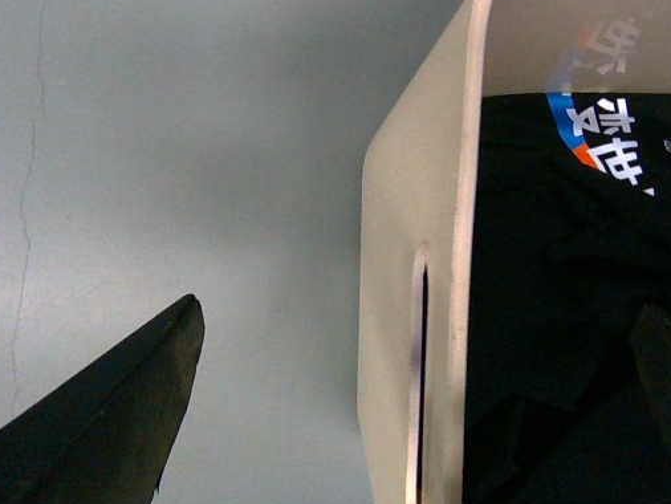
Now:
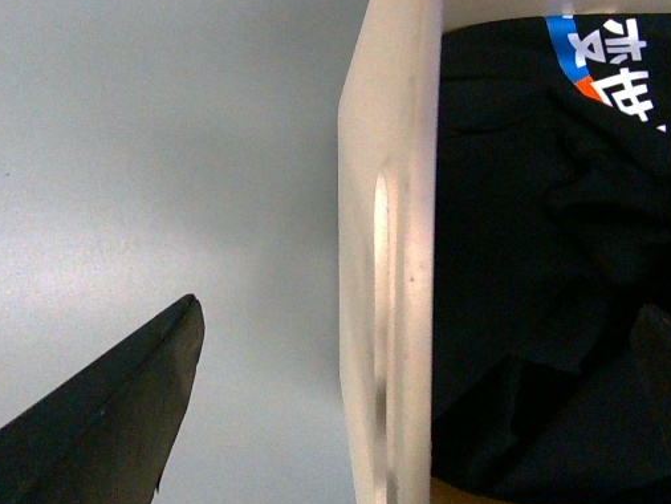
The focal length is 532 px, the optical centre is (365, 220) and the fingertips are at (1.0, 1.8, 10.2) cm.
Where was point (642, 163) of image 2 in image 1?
[632, 223]
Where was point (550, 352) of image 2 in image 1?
[549, 390]
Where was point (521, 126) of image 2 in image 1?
[525, 188]
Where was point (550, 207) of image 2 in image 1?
[551, 260]
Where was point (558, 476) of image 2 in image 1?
out of view
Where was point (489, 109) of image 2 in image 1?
[497, 172]
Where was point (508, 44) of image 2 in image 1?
[514, 115]
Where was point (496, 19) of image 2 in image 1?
[503, 94]
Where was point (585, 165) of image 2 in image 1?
[581, 223]
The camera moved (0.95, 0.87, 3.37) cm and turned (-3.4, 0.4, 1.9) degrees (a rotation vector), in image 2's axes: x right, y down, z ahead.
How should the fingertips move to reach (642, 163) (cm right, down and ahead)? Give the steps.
Same point in image 1: (632, 223)
Lens distortion: small
Corrected for the turn = (632, 223) rotated by (3.4, -0.4, -1.9) degrees = (627, 183)
Shift in y = 183 − 163 = 20 px
Pixels from centre = 183 − 220 = -37 px
Depth = (focal length × move down − pixels from centre × move ahead) ÷ shift = (532 × 0.87 − (-37) × 3.37) ÷ 20 = (462.84 − (-124.69)) ÷ 20 = 587.53 ÷ 20 = 29.4 cm
Right of the camera ≈ 15.5 cm
Down from the camera ≈ -3.2 cm
From the fingertips = (right, down, depth) − fingertips = (15.5, -3.2, 29.4) − (1.0, 1.8, 10.2) = (14.5, -5.0, 19.2) cm
Between the fingers? no
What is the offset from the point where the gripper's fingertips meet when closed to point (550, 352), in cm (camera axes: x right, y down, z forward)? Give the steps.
Same point in image 1: (549, 390)
Lens distortion: small
Corrected for the turn = (549, 390) rotated by (3.4, -0.4, -1.9) degrees = (547, 349)
Shift in x = 547 − 550 = -3 px, too small to triangulate
Estimated depth ≈ 27.2 cm
Right of the camera ≈ 9.6 cm
Down from the camera ≈ 6.8 cm
From the fingertips = (right, down, depth) − fingertips = (9.6, 6.8, 27.2) − (1.0, 1.8, 10.2) = (8.6, 5.0, 17.0) cm
Between the fingers? no
